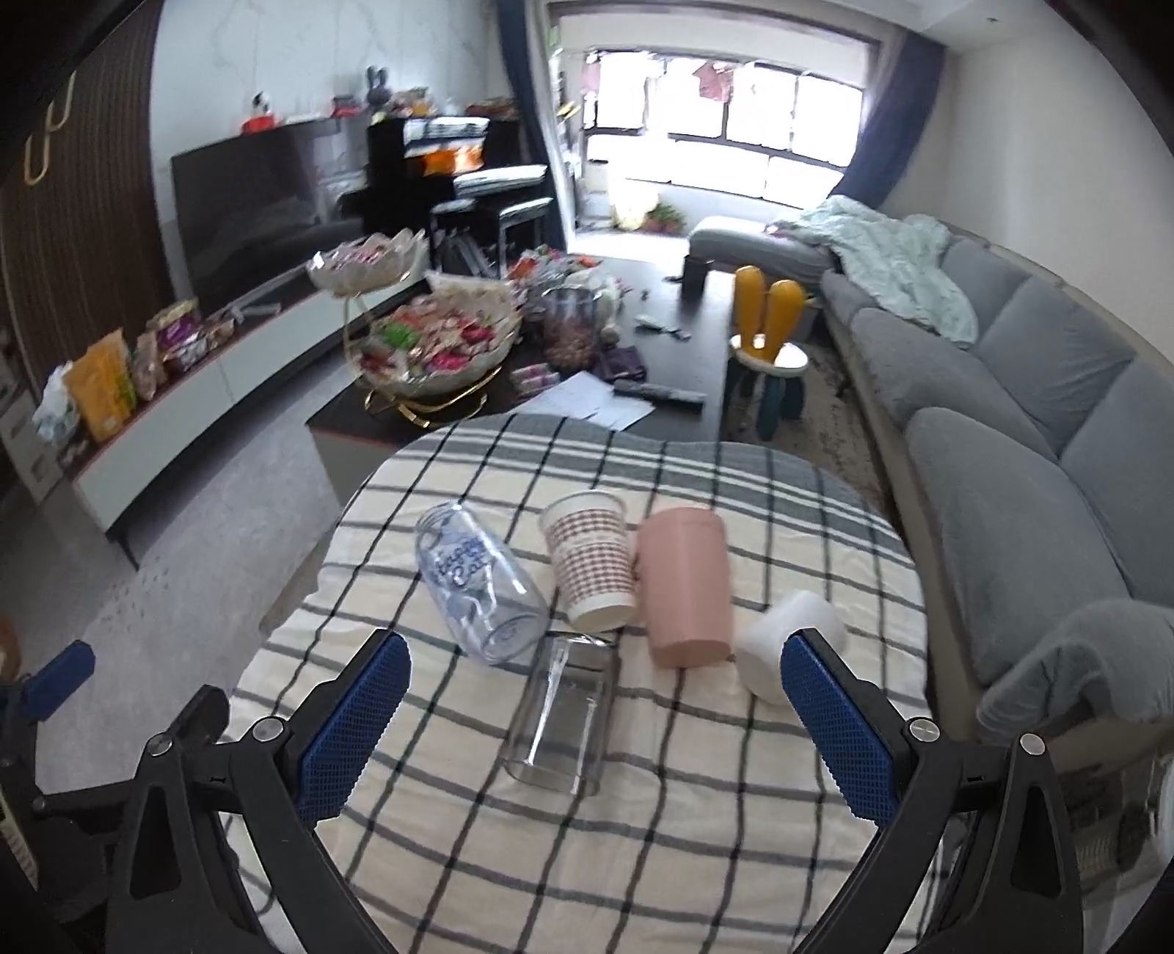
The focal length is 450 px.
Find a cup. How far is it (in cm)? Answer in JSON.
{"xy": [585, 528], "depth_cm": 33.5}
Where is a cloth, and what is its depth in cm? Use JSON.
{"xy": [719, 836], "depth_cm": 22.8}
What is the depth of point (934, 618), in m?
0.67
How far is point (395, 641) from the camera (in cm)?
9.9
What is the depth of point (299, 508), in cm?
109.8
